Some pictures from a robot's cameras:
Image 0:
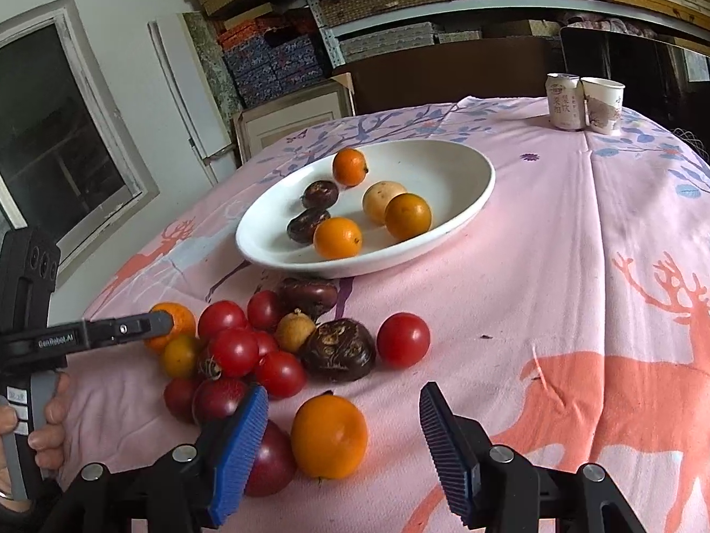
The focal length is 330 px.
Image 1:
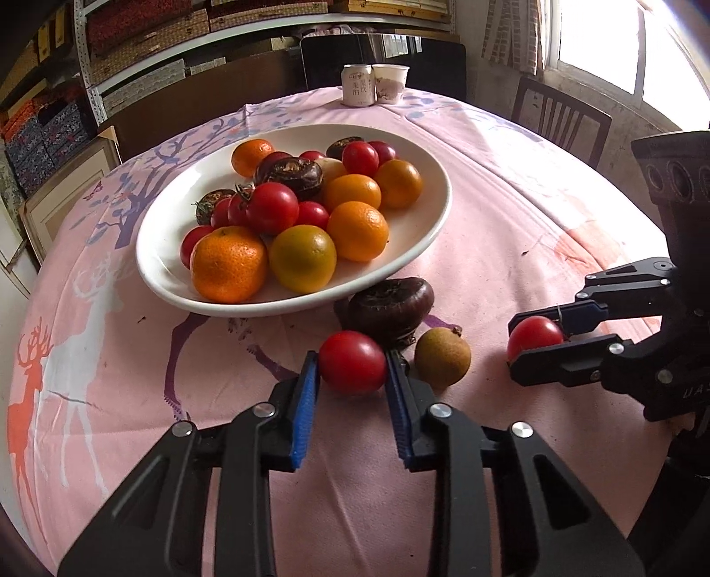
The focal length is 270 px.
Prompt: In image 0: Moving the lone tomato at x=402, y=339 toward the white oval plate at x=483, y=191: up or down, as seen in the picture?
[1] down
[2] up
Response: [2] up

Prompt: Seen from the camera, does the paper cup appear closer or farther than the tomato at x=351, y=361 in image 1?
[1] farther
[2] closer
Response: [1] farther

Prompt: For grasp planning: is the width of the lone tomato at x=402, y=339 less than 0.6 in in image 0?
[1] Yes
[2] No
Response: [2] No

